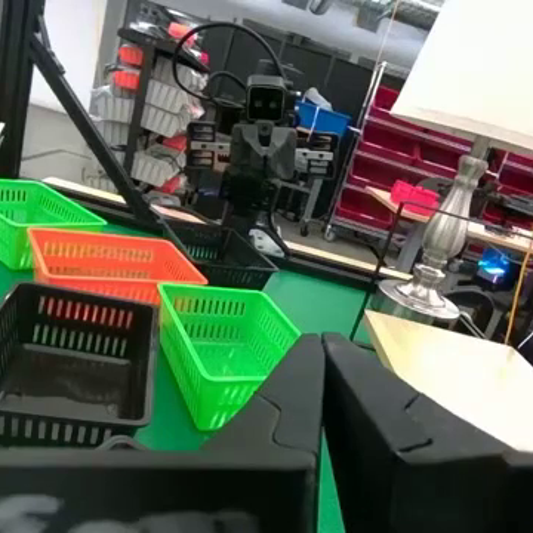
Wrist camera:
What's the z-distance of the green basket at pixel [228, 332] from the camera? Roughly is fine. -> The distance from the camera to the green basket at pixel [228, 332] is 474 millimetres.
Which way is the green basket at pixel [228, 332] from the fingertips, left or right, and how far? Roughly is fine. -> For the fingers to line up with the green basket at pixel [228, 332], the hand should shift 52 millimetres to the left.
Where's the black basket at pixel [48, 382] relative to you, gripper frame, all three ways? Roughly is fine. -> The move that takes the tool tip to the black basket at pixel [48, 382], in its own frame, is 173 millimetres to the left, 144 millimetres down and 202 millimetres forward.
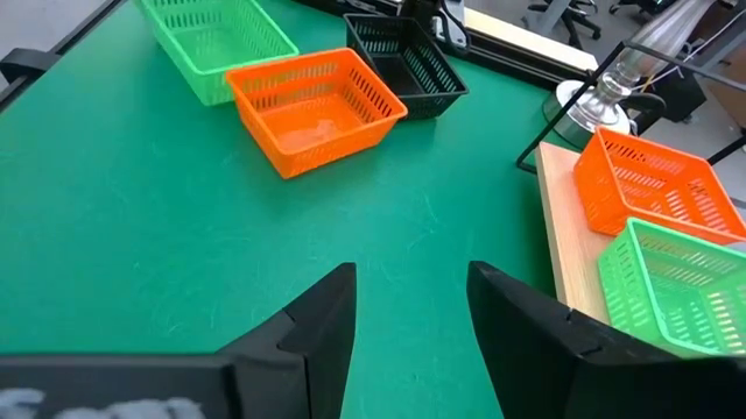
What's the z-distance of the green basket at pixel [671, 275] from the camera? Roughly is fine. -> The distance from the camera to the green basket at pixel [671, 275] is 367 millimetres.
Which way is the green basket at pixel [671, 275] from the fingertips, left or right, and how far? Roughly is fine. -> For the fingers to line up with the green basket at pixel [671, 275], the hand should shift 283 millimetres to the right.
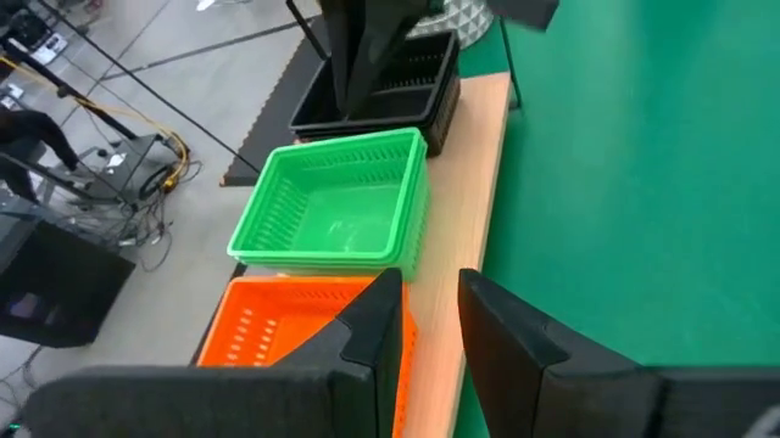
What's the z-distance of the orange basket at pixel [274, 310] from the camera? Roughly is fine. -> The distance from the camera to the orange basket at pixel [274, 310] is 331 millimetres.
Which way is the green basket at pixel [334, 214] from the fingertips, left or right, and how far? Roughly is fine. -> For the fingers to line up with the green basket at pixel [334, 214], the hand should shift 68 millimetres to the left.
